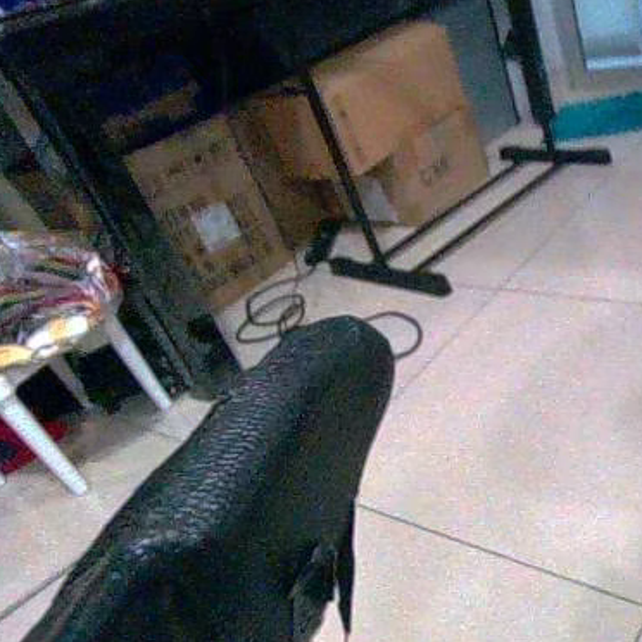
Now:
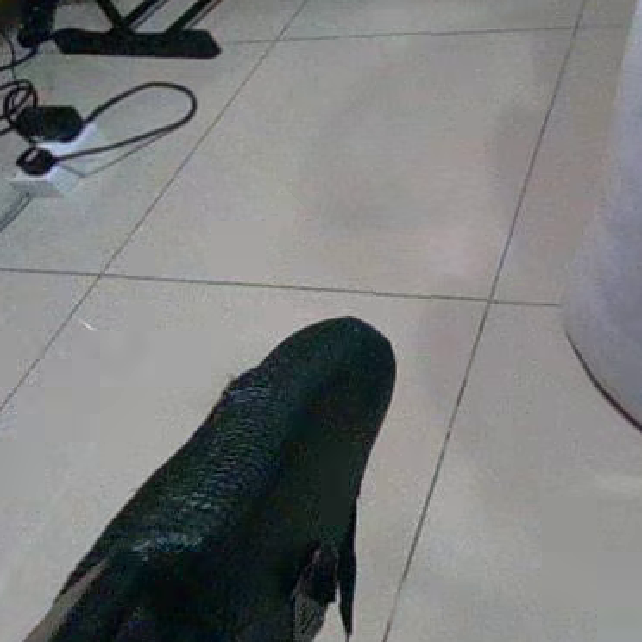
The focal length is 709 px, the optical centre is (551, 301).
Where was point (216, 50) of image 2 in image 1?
[449, 291]
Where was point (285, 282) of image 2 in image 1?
[457, 535]
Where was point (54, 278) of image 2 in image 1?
hidden
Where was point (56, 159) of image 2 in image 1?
hidden
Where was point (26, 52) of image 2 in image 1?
[307, 269]
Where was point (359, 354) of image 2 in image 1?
on the gripper
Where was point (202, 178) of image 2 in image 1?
[410, 411]
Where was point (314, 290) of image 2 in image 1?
[481, 551]
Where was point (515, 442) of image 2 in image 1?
out of view
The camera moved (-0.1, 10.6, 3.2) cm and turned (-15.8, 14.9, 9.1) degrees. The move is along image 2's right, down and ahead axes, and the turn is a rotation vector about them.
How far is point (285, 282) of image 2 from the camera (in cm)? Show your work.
Match in image 1: (457, 535)
Lens distortion: small
With the camera's turn undone = (457, 535) rotated by (15.8, -14.9, -9.1) degrees = (293, 366)
Parallax in y = 366 - 282 = 84 px
Pixels from centre = 366 - 301 = 65 px
Depth = (focal length × move down - pixels from centre × move ahead) / parallax = (709 × 10.6 - 65 × 3.2) / 84 = (7515.4 - 208) / 84 = 7307.4 / 84 = 87.0 cm
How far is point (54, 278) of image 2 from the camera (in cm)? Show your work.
Match in image 1: hidden, so can't triangulate
Depth ≈ 92.8 cm
